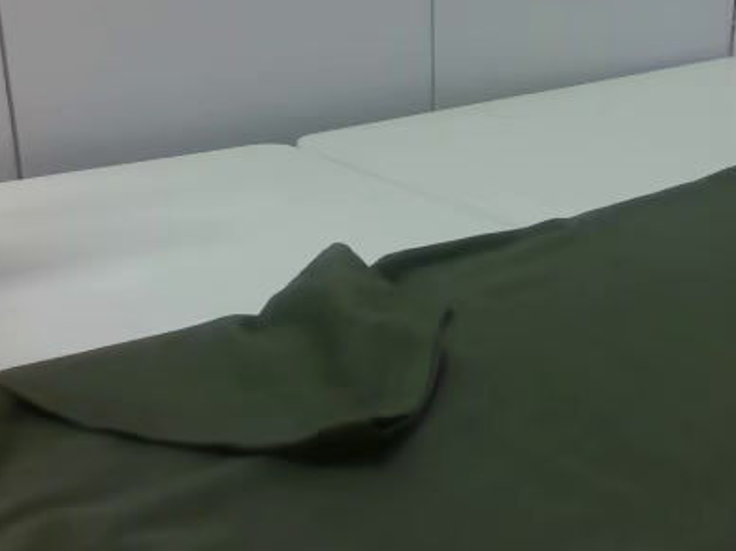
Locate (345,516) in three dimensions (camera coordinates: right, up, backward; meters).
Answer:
(-0.008, -0.087, -0.415)

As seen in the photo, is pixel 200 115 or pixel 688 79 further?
pixel 688 79

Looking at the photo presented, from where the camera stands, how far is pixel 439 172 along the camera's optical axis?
865mm

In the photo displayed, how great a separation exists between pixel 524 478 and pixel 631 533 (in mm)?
51

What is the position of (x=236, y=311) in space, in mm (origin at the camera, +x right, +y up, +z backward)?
(-70, -19, -611)

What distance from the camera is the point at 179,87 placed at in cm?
97.0

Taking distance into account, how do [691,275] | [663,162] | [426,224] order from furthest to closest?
1. [663,162]
2. [426,224]
3. [691,275]

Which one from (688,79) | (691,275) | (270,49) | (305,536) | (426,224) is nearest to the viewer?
(305,536)

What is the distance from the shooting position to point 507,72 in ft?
3.755

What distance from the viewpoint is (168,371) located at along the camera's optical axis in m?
0.531

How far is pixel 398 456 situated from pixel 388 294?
16.9 cm

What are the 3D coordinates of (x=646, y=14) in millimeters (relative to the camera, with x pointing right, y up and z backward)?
(299, 281, -1208)

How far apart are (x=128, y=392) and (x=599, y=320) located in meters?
0.234

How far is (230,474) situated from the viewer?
0.444 meters

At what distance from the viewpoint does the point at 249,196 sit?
82.1cm

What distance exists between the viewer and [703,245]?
2.226ft

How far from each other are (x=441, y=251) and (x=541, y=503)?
0.877 feet

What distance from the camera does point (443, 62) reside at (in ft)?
3.616

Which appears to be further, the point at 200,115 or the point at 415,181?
the point at 200,115

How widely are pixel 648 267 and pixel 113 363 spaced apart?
0.990 feet

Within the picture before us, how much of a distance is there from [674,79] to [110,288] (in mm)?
735

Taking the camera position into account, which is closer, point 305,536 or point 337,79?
point 305,536

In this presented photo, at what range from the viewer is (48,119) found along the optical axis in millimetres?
917
